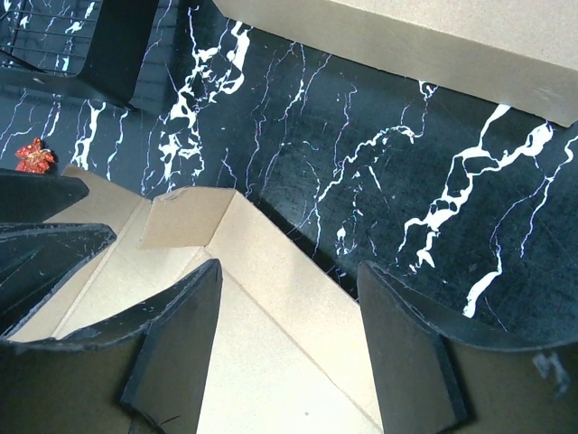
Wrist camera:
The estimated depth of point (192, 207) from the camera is 243 millimetres.
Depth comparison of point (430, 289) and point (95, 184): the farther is point (95, 184).
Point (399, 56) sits 214 millimetres from the camera.
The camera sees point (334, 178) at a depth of 251 millimetres.
